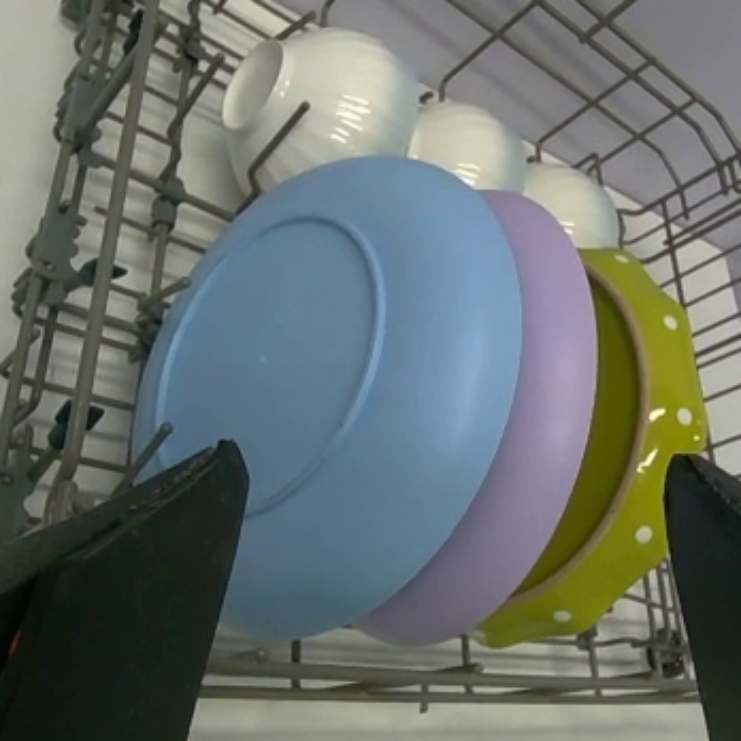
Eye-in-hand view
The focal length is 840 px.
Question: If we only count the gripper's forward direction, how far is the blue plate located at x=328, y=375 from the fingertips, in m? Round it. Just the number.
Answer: 0.10

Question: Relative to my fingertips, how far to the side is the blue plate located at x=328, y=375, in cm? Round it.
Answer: left 5

